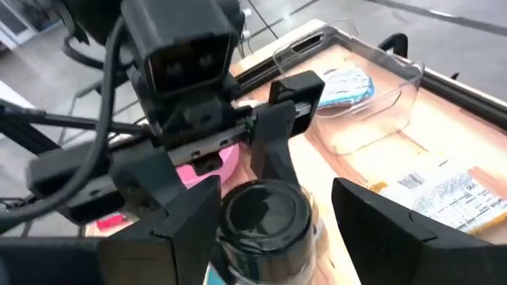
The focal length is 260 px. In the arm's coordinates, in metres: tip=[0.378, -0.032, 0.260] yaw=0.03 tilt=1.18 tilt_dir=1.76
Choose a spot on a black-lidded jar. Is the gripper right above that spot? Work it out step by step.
Black-lidded jar: pixel (264, 236)
Going straight down, the gripper lands at: (286, 201)
Error right in the picture ~ -0.009 m
Error up in the picture ~ -0.018 m
Picture right, in the arm's axes = (cos(yaw), sin(yaw)) = (cos(0.03), sin(0.03)) = (1.000, 0.030)
Picture up, in the arm's axes = (-sin(yaw), cos(yaw)) = (-0.030, 1.000)
Move = error right * picture right + error up * picture up = -0.009 * (1.000, 0.030) + (-0.018) * (-0.030, 1.000) = (-0.008, -0.018) m
Goal = tip + move = (0.378, -0.032) + (-0.008, -0.018) = (0.370, -0.050) m
Length of the move = sqrt((-0.008)**2 + (-0.018)**2) = 0.01970 m
Lined up (within 0.02 m)? 0.01970 < 0.02, so yes
